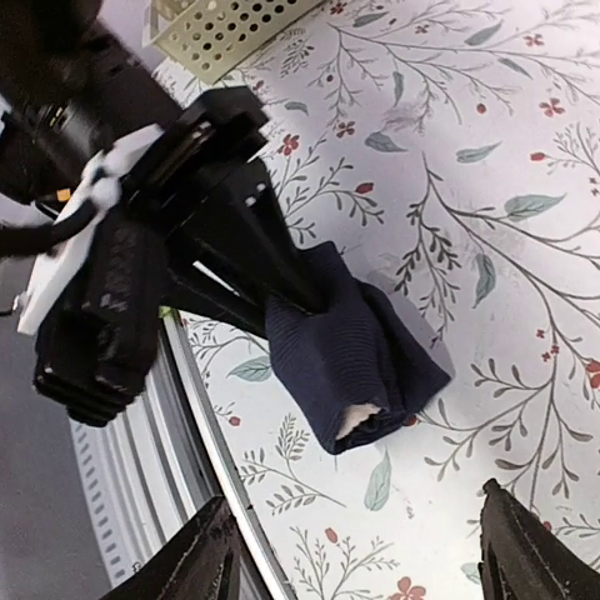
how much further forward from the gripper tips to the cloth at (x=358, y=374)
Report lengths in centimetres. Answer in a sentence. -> Counting only the direction the gripper points, the cloth at (x=358, y=374) is ahead of the jaw tips by 7.3 cm.
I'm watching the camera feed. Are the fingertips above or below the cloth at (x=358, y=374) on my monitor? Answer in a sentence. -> In the shot, the fingertips are below the cloth at (x=358, y=374).
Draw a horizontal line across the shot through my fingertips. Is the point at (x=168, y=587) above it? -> No.
